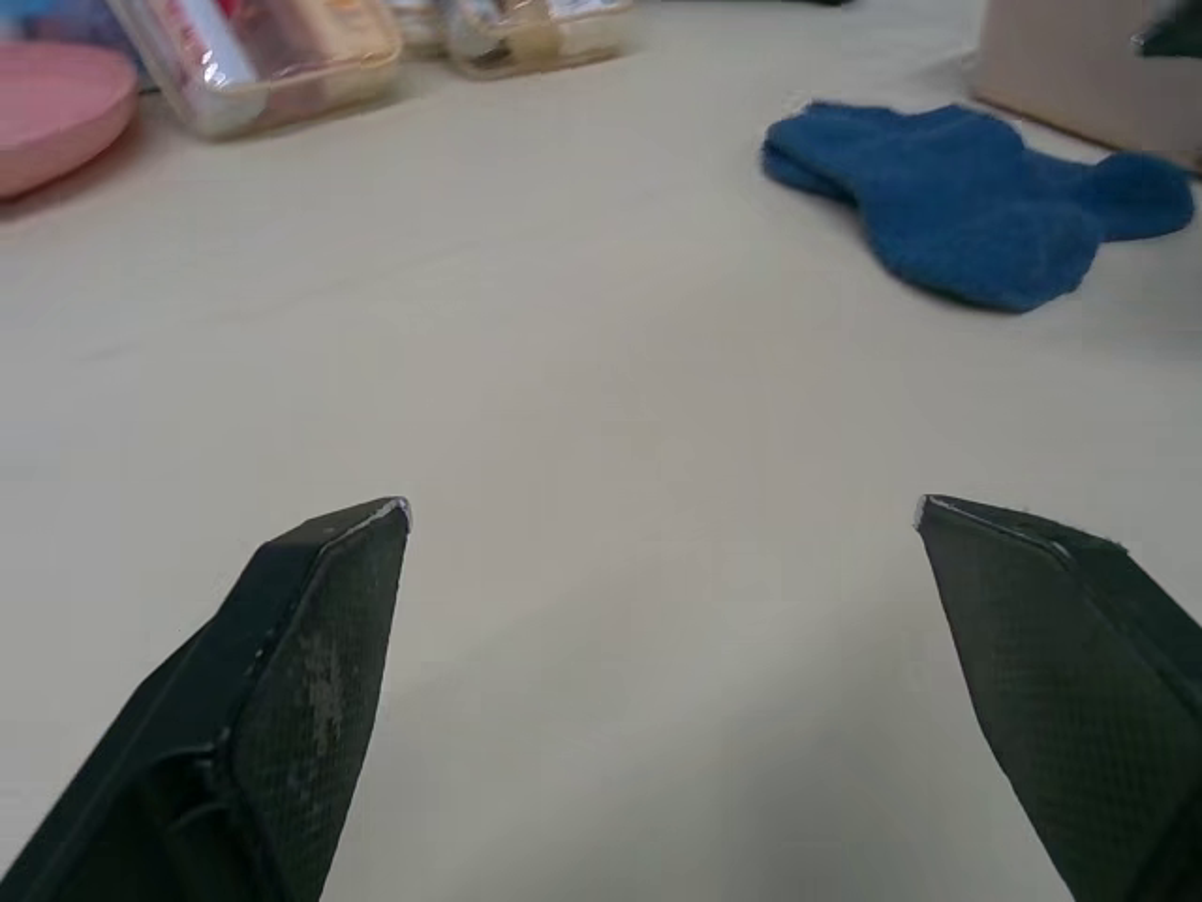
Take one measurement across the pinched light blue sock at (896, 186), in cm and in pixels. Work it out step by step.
Actual span ≈ 14.6 cm
Endpoints: (762, 151), (1100, 240)
Apparent span = √((1100 - 762)² + (240 - 151)²) = 350 px
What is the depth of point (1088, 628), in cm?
6.7
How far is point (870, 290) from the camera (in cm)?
26.8
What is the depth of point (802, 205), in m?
0.32
